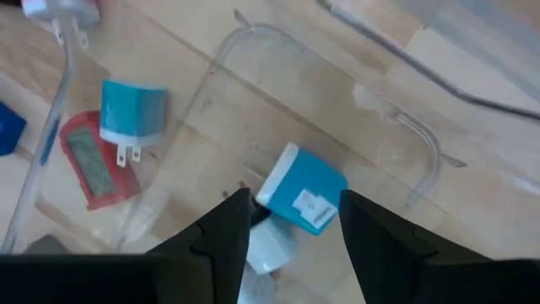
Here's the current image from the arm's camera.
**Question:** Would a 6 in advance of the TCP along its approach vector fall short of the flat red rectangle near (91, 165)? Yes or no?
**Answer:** No

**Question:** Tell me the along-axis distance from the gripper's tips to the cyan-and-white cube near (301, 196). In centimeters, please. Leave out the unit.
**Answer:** 2.3

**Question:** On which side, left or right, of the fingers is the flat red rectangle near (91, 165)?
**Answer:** left

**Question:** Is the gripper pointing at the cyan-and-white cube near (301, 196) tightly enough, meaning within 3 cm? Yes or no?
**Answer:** Yes

